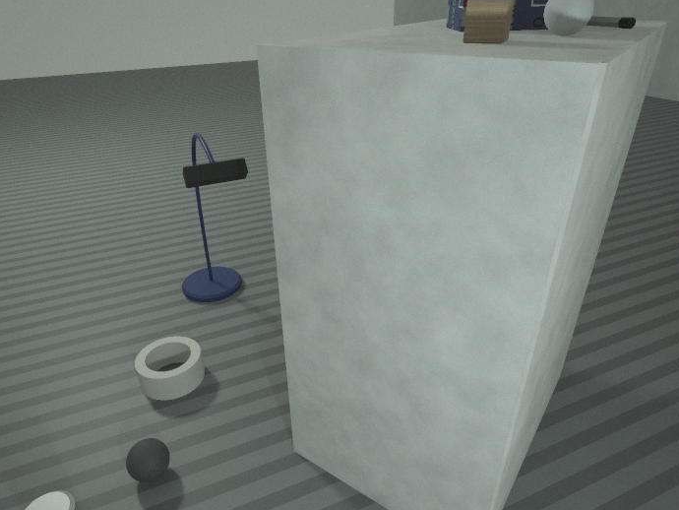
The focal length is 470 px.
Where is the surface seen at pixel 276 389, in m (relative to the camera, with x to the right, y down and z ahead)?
(-0.108, 0.228, 0.793)

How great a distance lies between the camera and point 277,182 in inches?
18.82

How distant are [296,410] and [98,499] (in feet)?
0.953

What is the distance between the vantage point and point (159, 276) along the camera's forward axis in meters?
1.123

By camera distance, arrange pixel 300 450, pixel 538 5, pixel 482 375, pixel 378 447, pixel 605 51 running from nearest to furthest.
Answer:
pixel 605 51, pixel 482 375, pixel 538 5, pixel 378 447, pixel 300 450

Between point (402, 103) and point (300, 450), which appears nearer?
point (402, 103)

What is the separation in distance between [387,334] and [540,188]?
0.211 meters

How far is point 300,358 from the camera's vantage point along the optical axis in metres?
0.579

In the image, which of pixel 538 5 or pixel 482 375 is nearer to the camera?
pixel 482 375

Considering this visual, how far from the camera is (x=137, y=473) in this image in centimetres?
61.2

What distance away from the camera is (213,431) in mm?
716

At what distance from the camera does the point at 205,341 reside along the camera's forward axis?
0.908 metres

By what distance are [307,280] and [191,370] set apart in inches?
14.87

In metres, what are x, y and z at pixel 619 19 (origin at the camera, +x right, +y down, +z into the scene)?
(0.284, -0.239, 0.495)

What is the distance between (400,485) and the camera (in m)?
0.568

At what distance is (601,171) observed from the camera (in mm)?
433

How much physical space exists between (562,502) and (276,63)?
630 mm
